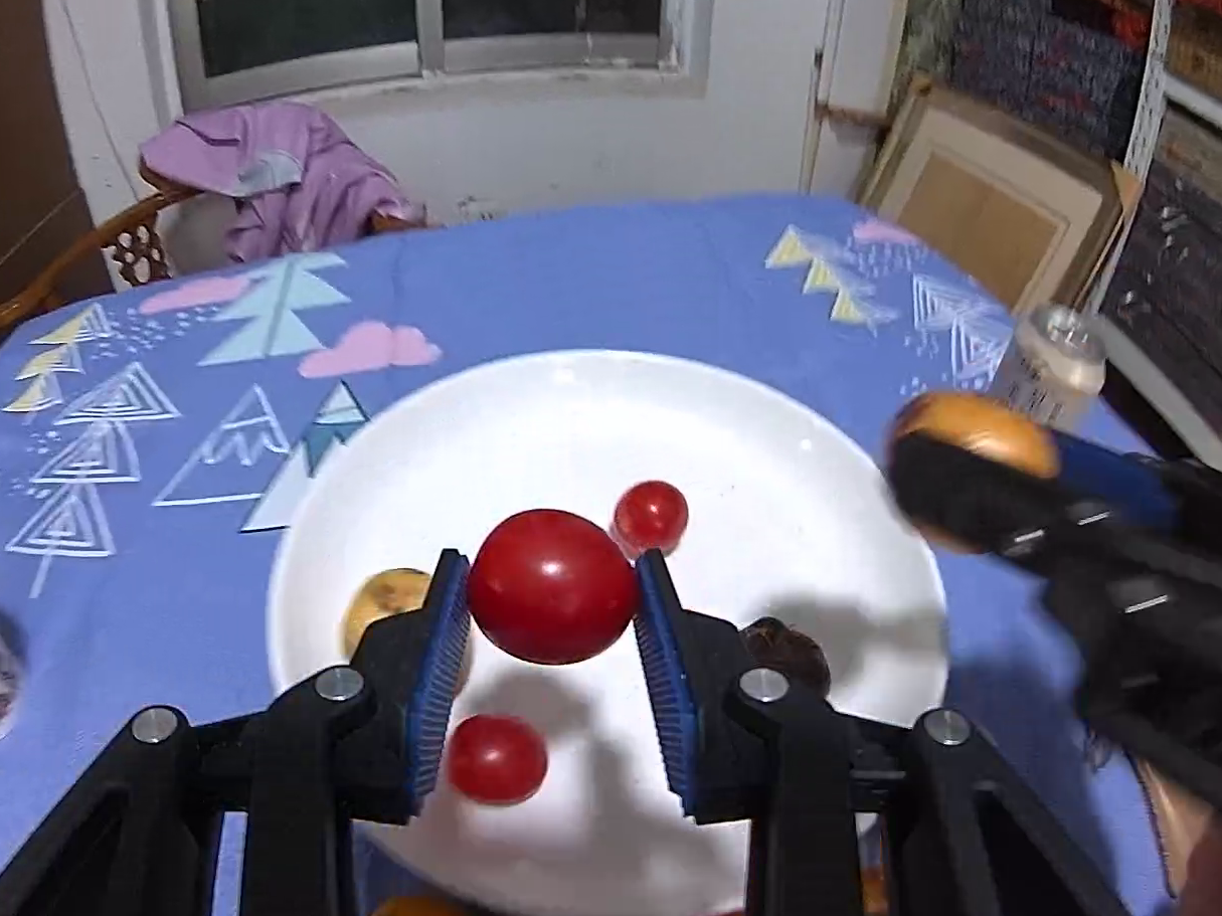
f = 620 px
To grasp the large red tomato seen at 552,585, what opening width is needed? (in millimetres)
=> 32
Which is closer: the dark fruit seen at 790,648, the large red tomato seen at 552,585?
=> large red tomato
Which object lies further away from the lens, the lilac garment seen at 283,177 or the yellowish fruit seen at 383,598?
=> lilac garment
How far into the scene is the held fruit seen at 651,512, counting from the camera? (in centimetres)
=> 24.0
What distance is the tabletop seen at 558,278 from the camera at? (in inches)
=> 17.1
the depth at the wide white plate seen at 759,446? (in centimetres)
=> 29.0
